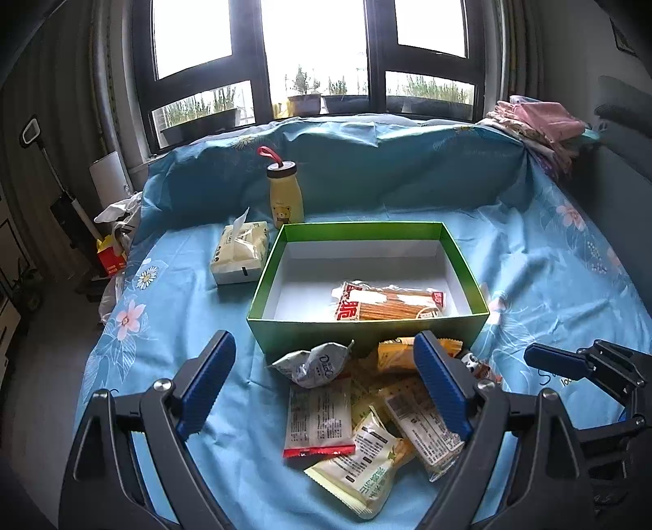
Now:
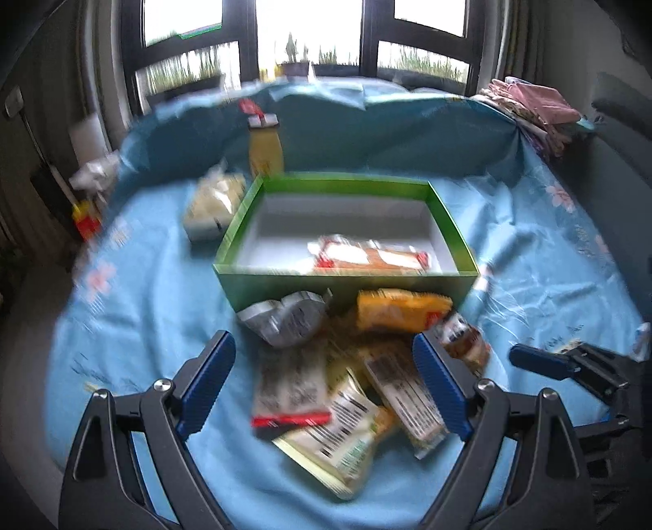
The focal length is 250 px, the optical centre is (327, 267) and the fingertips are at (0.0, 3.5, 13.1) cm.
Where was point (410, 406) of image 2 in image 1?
[425, 437]
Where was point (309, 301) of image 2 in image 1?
[333, 346]
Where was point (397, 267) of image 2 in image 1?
[413, 307]
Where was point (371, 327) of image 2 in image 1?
[389, 368]
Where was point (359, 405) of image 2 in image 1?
[380, 437]
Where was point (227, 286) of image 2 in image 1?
[258, 335]
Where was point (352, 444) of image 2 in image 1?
[373, 471]
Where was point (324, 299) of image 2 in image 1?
[347, 345]
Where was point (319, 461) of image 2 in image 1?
[344, 486]
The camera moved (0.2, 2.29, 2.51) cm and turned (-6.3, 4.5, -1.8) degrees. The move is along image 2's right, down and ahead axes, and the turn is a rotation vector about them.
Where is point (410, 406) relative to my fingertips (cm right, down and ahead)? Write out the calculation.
Match in image 1: (425, 437)
Lens distortion: too large to triangulate
Depth ≈ 17.1 cm
Right of the camera ≈ 6.7 cm
Down from the camera ≈ 11.2 cm
From the fingertips = (right, down, depth) - fingertips = (6.7, 11.2, 17.1) - (0.0, 3.5, 13.1) = (6.7, 7.7, 4.0) cm
If I closed now, would that point be between the fingertips? no
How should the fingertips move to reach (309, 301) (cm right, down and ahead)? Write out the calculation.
Match in image 1: (333, 346)
Lens distortion: too large to triangulate
Depth ≈ 21.1 cm
Right of the camera = (x - centre x) * depth / focal length = (309 - 327) * 21.1 / 250 = -1.5 cm
Down from the camera = (y - centre y) * depth / focal length = (301 - 267) * 21.1 / 250 = 2.9 cm
From the fingertips = (right, down, depth) - fingertips = (-1.5, 2.9, 21.1) - (0.0, 3.5, 13.1) = (-1.5, -0.6, 8.0) cm
If I closed now, would that point be between the fingertips? no
